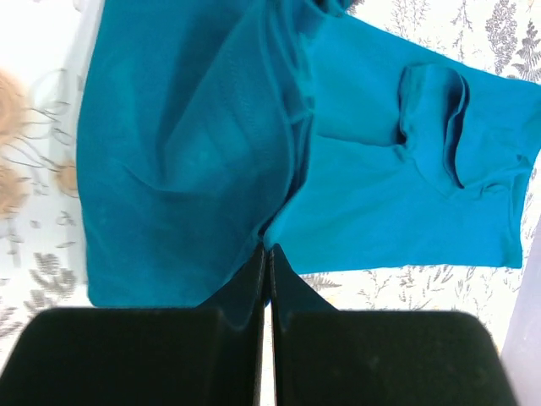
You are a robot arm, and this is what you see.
How far does the camera sit from pixel (246,30), in m? Tell me briefly. Depth: 0.132 m.
How much is the distance from pixel (13,303) to pixel (504,154), in m? Tell me briefly. About 0.433 m.
Is pixel (265,176) more distant from the camera than 0.085 m? Yes
Give me the range from the camera to pixel (504,154). Report lengths in m. Tell me briefly. Maybe 0.342 m.
By how much does the camera's distance to pixel (317,290) exceed its distance to pixel (361,20), in m? Tell me briefly. 0.042 m.
Give me the depth of pixel (66,134). Report lengths in m. Answer in a sentence. It's roughly 0.181 m from the lens.
How far away from the viewer does pixel (13,303) sit, in m? Answer in a sentence. It's roughly 0.186 m from the lens.
